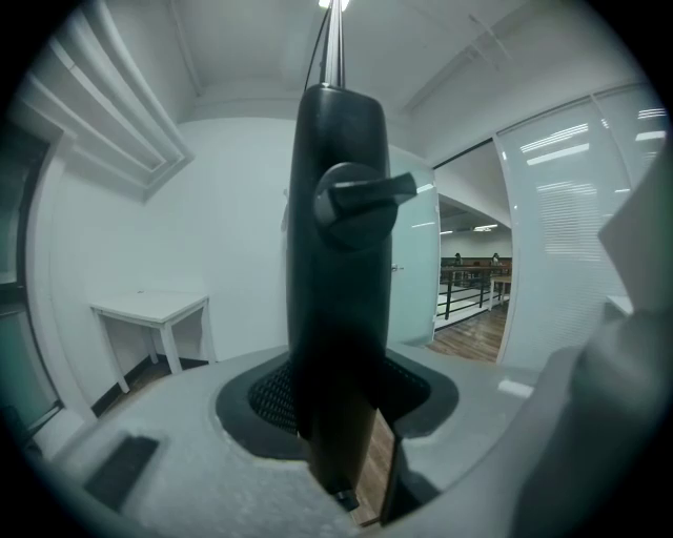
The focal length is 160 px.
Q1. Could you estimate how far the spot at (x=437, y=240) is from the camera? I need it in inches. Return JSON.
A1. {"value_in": 72.2}

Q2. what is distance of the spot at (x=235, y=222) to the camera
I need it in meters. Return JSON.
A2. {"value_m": 1.215}

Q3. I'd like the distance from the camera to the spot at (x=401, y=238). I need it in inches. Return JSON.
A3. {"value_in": 65.3}

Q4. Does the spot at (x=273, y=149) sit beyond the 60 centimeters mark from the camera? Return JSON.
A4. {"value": true}

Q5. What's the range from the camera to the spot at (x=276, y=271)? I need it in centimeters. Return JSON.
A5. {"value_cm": 133.6}

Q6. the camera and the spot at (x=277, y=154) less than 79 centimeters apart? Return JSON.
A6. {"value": false}

